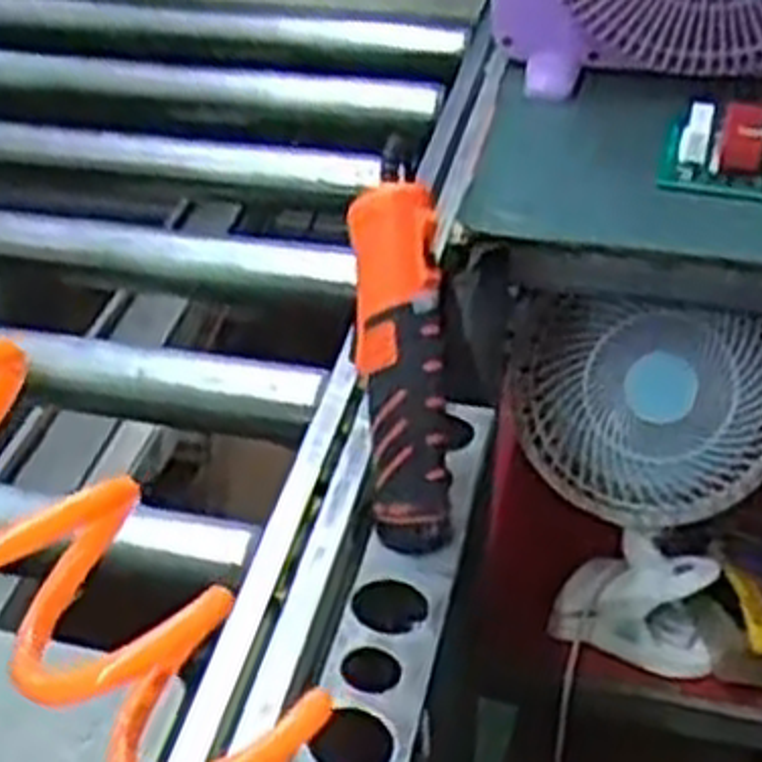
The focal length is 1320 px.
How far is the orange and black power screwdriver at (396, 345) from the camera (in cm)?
72.2
